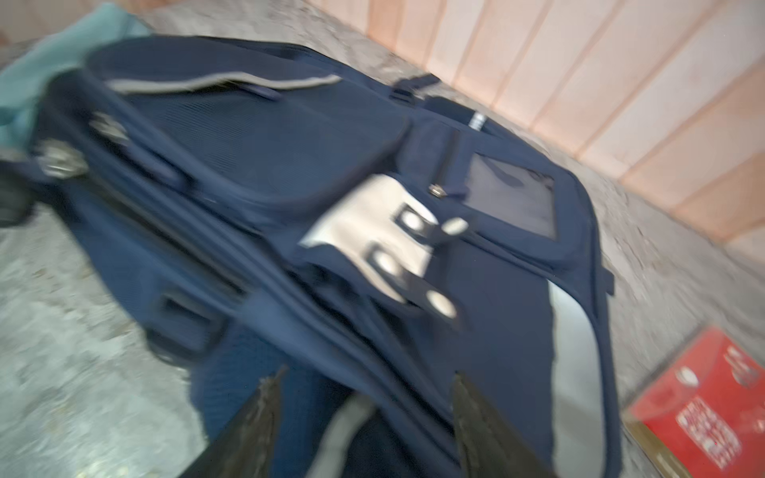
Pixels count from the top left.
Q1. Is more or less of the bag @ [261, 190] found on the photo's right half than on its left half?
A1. less

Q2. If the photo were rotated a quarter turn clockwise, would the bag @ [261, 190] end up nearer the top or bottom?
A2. top

